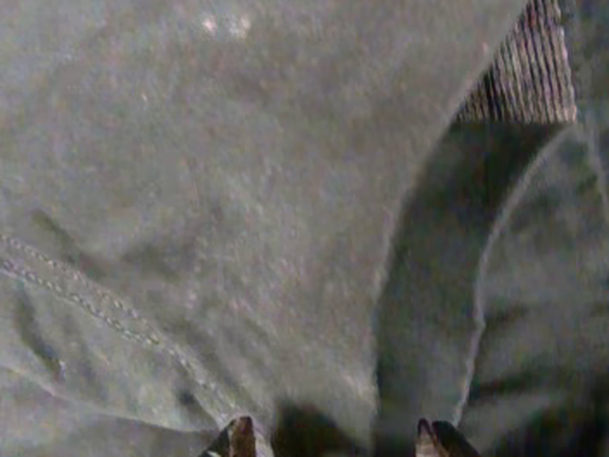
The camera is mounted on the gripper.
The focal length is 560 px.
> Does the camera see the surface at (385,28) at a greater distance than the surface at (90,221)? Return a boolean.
False
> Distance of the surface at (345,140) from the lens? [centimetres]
12.5
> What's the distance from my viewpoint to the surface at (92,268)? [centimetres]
15.8
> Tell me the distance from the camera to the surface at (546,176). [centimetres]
11.1
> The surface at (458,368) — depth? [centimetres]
12.0
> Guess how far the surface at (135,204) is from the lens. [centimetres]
15.2
